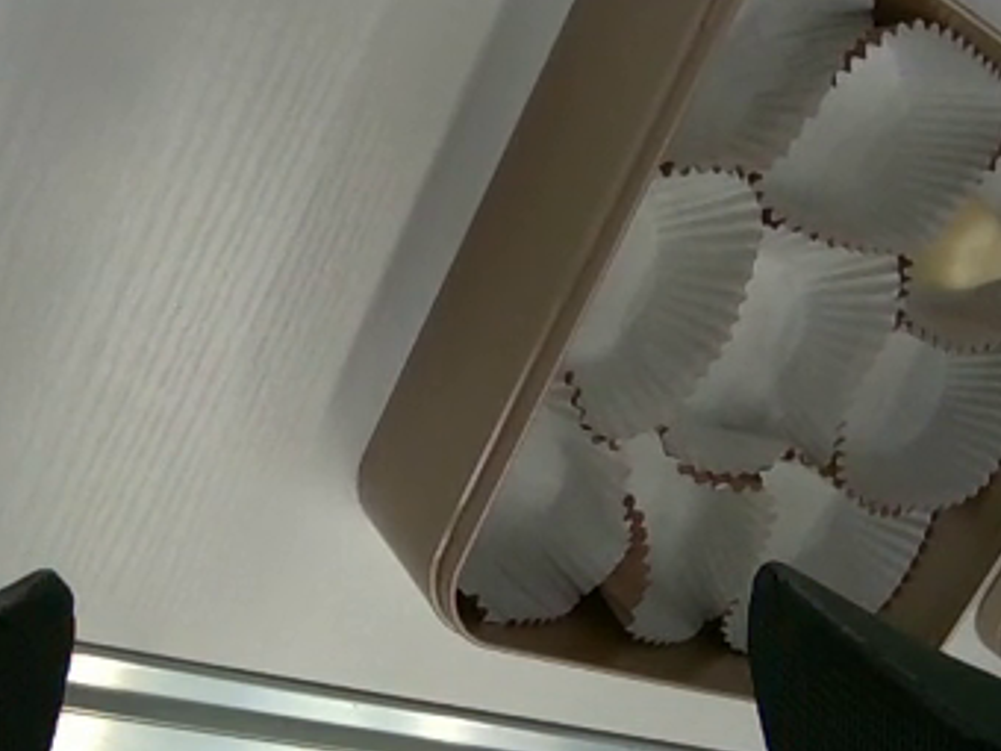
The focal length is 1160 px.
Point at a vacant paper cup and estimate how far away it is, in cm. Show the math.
Pixel: (660, 316)
Opposite edges: (601, 434), (730, 175)
Apparent span = √((730 − 601)² + (434 − 175)²) = 289 px
True span ≈ 7.4 cm
Depth = focal length × true span / apparent span = 1160 × 7.4 / 289 = 29.7 cm
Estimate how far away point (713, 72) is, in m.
0.30
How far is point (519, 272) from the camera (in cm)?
27.2
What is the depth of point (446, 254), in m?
0.30
